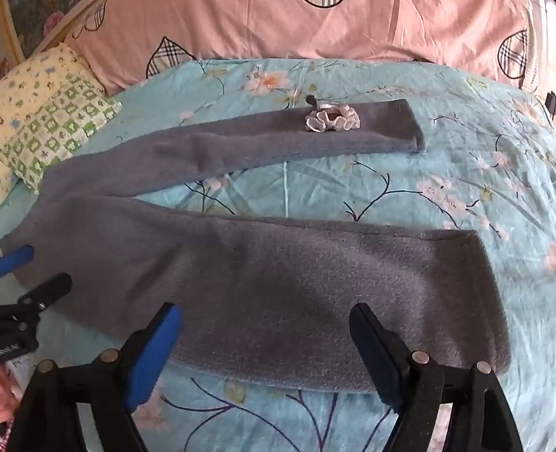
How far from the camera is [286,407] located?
10.1 cm

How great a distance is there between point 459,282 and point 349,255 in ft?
0.230

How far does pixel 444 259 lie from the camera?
124mm

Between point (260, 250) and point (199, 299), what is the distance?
0.051 meters

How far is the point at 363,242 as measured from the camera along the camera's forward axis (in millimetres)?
144

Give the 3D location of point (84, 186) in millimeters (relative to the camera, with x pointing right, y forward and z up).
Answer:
(-307, 304, 68)

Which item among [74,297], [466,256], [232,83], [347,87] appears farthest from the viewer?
[232,83]

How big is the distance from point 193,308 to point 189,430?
78 millimetres

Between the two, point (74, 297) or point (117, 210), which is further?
point (117, 210)

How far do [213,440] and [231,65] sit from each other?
59.4 centimetres

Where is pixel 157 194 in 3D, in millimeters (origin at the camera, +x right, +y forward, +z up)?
(-140, 264, 38)

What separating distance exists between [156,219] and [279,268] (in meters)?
0.135

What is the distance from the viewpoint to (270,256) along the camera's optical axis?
0.486 ft

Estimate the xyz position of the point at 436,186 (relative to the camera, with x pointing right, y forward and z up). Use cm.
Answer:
(15.1, 19.8, 3.9)

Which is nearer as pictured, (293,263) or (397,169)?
(293,263)

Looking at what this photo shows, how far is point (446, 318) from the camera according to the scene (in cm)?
10.0

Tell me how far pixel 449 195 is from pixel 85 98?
2.568ft

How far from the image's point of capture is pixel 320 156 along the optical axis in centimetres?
23.9

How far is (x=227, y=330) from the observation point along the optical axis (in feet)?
0.415

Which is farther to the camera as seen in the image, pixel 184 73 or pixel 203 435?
pixel 184 73

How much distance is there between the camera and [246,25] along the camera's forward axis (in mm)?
378

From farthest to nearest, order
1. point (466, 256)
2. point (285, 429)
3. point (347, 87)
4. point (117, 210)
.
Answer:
point (347, 87), point (117, 210), point (466, 256), point (285, 429)

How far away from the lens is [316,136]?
24.0 cm
